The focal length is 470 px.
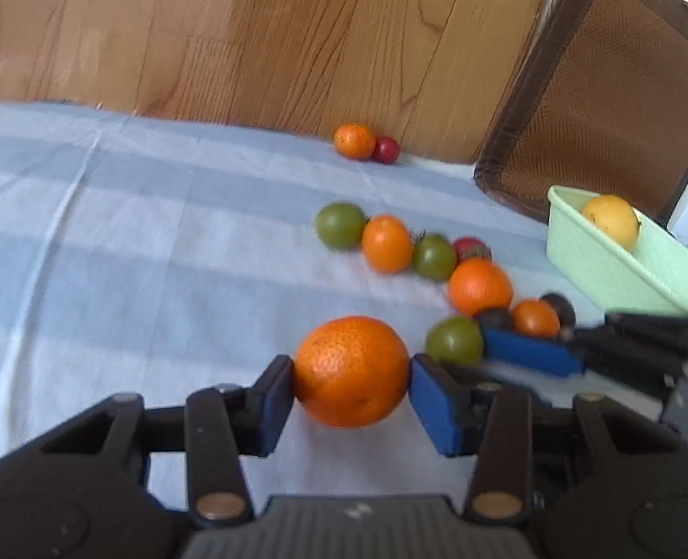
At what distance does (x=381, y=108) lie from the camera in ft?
1.455

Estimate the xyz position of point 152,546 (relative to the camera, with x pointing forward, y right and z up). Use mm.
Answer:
(50, -25, -35)

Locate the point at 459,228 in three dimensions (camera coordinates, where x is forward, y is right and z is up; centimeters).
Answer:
(36.8, 9.3, 4.1)

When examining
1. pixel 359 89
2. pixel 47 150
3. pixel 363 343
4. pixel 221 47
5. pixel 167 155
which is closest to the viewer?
pixel 363 343

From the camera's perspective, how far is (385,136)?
17.77 inches

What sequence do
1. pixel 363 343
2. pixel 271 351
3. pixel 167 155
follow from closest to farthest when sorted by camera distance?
pixel 363 343
pixel 271 351
pixel 167 155

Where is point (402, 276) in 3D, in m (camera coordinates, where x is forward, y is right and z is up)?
(0.281, 0.035, 0.002)

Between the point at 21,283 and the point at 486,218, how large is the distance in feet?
1.197

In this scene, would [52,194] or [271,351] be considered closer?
[271,351]

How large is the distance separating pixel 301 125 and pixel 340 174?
0.088 metres

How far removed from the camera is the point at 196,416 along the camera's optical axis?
0.291 feet

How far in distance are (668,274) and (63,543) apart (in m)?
0.508

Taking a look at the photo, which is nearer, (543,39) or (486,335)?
(486,335)

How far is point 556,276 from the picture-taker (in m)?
0.354

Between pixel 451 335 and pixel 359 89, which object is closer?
pixel 451 335

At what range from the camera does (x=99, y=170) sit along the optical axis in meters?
0.273

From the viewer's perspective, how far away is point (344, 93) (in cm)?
42.7

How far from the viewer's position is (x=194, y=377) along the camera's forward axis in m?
0.177

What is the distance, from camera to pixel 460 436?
0.102 metres

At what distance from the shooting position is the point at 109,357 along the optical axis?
0.169 meters

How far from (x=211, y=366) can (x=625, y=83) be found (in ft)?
1.737

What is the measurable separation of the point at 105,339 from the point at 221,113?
0.294 meters

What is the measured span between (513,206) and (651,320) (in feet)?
1.001
